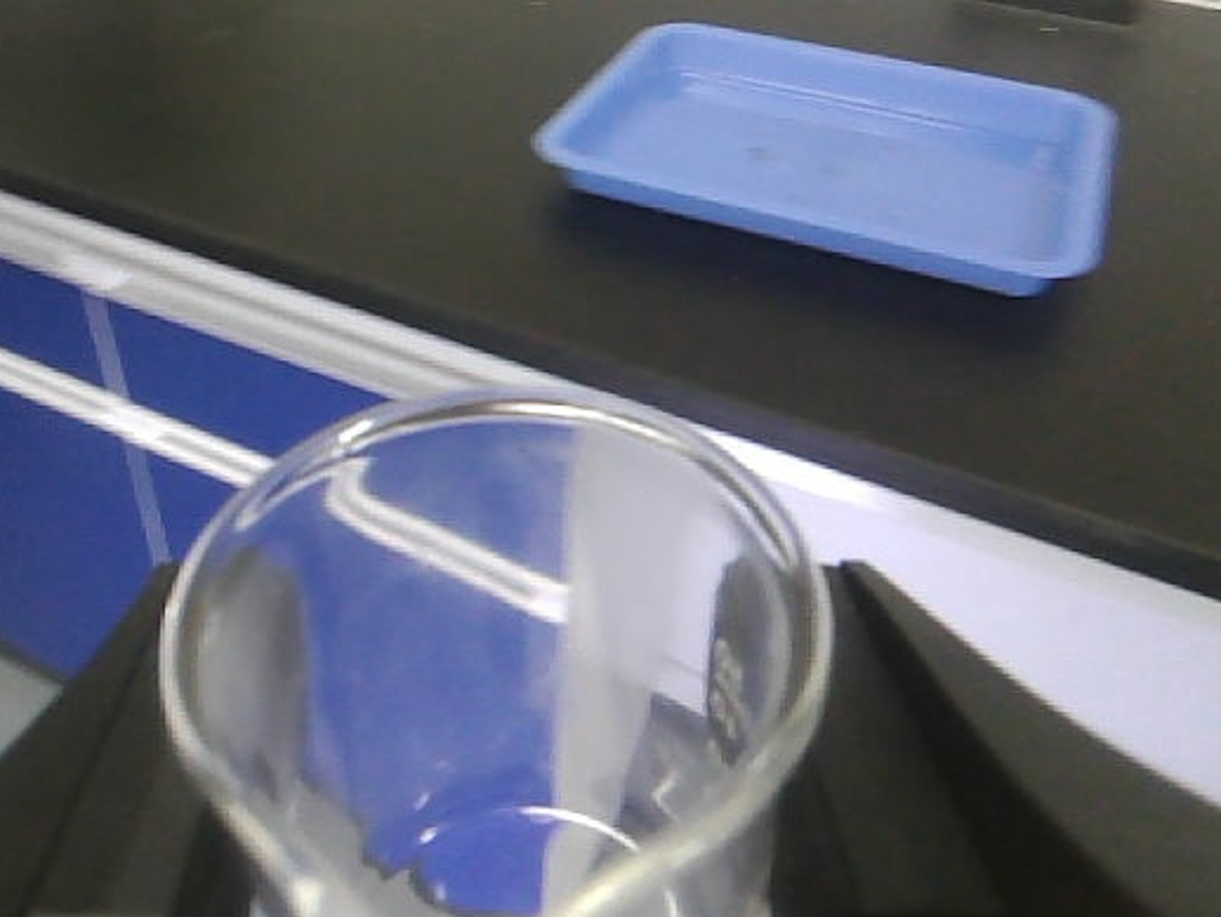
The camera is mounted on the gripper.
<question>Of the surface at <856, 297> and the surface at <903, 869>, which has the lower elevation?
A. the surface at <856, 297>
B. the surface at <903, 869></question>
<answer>A. the surface at <856, 297></answer>
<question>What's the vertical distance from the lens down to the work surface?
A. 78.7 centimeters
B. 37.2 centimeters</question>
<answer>B. 37.2 centimeters</answer>
